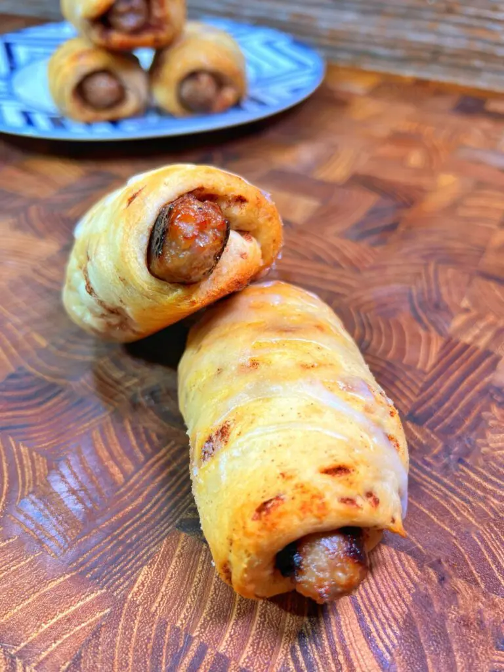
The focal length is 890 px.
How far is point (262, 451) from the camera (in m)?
0.20
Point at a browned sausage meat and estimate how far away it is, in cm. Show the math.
Pixel: (187, 241)
Edge pixels: (164, 279), (210, 201)
Size in pixels = √((210 - 164)² + (279 - 201)²) = 91 px
True size ≈ 2.2 cm
Depth = focal length · true size / size in pixels = 890 · 2.2 / 91 = 21.5 cm
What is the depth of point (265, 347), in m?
0.22
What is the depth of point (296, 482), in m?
0.19
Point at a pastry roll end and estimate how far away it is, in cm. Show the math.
Pixel: (168, 249)
Edge pixels: (65, 301), (269, 200)
Size in pixels = √((269 - 65)² + (301 - 200)²) = 228 px
True size ≈ 5.8 cm
Depth = focal length · true size / size in pixels = 890 · 5.8 / 228 = 22.6 cm
